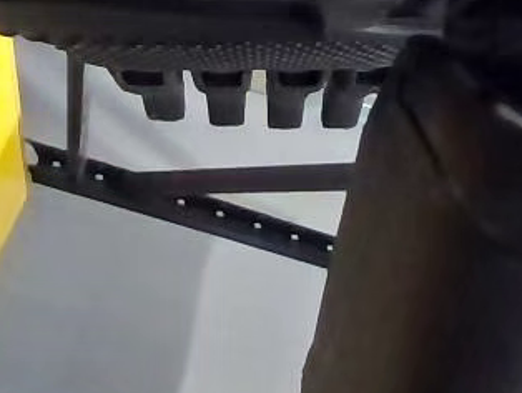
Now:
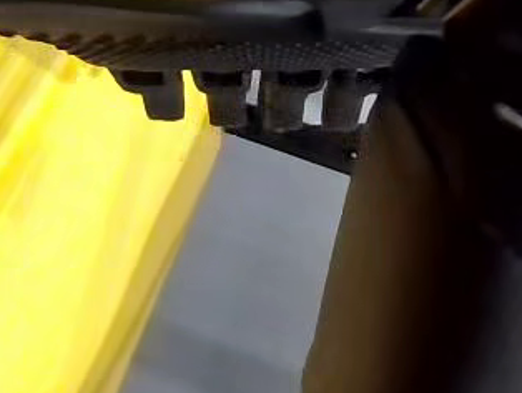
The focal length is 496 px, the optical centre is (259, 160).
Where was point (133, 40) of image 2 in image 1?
on the gripper
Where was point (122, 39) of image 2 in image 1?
on the gripper
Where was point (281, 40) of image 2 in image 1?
on the gripper
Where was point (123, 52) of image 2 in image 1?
on the gripper
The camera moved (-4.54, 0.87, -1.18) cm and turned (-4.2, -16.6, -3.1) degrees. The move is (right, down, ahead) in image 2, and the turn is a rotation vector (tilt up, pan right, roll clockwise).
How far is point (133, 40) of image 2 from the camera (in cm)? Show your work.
Same point in image 1: it moves with the camera, so can't triangulate
Depth by eye ≈ 7.0 cm
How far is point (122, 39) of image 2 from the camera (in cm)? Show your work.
Same point in image 1: it moves with the camera, so can't triangulate
Depth by eye ≈ 6.8 cm
